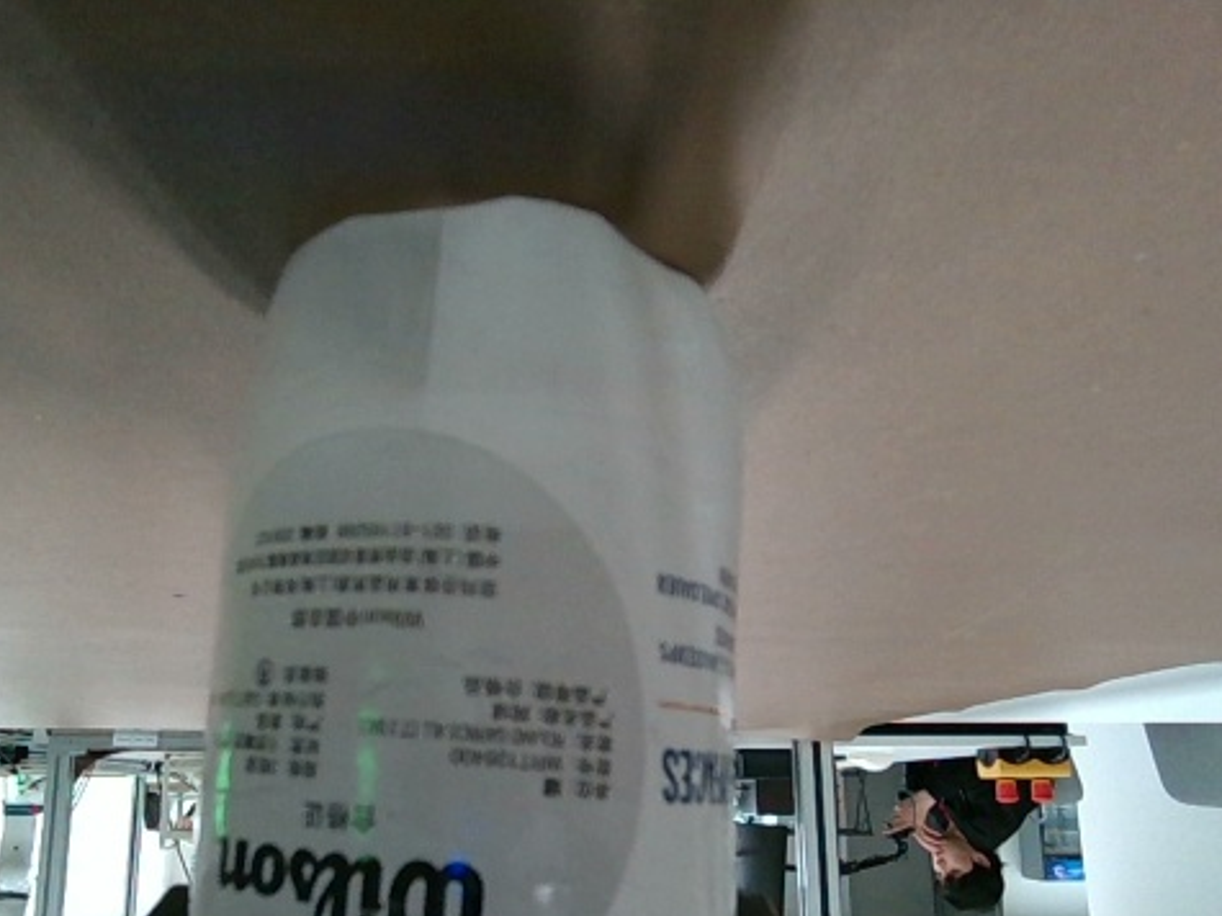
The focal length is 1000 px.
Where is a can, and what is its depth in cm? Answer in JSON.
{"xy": [469, 701], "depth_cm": 11.1}
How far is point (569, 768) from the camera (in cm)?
11.2
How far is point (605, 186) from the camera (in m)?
0.116
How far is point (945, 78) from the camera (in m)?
0.098
